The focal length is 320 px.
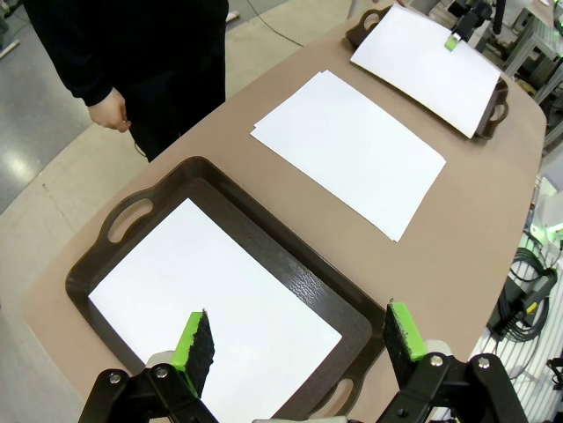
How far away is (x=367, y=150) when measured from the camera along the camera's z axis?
0.533m

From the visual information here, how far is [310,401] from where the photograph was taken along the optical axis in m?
0.375

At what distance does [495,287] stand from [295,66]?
56.9cm

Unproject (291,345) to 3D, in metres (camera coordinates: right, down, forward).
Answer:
(0.017, 0.176, 0.401)

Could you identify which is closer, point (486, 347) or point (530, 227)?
point (486, 347)

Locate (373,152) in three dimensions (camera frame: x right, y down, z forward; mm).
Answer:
(165, -109, 533)

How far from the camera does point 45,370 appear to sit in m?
1.039

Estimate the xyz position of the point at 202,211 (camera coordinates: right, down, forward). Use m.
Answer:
(-0.112, -0.004, 0.456)

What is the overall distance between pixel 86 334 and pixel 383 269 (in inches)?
17.72

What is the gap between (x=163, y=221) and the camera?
44.4cm

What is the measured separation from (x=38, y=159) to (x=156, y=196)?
1.504 metres

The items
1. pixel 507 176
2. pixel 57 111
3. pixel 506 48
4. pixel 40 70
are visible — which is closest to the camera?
pixel 507 176

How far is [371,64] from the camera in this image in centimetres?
59.8

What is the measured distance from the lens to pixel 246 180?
48.8 centimetres

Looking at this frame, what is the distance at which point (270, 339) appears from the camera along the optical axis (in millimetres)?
402

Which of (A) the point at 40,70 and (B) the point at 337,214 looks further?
(A) the point at 40,70

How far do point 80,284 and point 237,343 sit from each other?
24.0 cm

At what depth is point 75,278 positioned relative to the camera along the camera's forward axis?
382mm

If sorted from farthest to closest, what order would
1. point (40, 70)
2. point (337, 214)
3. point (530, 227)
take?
point (40, 70), point (530, 227), point (337, 214)

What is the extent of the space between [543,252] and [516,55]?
59.92 inches

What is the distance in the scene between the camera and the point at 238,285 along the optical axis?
0.424 metres

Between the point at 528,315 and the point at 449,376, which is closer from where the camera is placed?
the point at 449,376

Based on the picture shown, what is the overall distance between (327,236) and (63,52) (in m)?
0.531
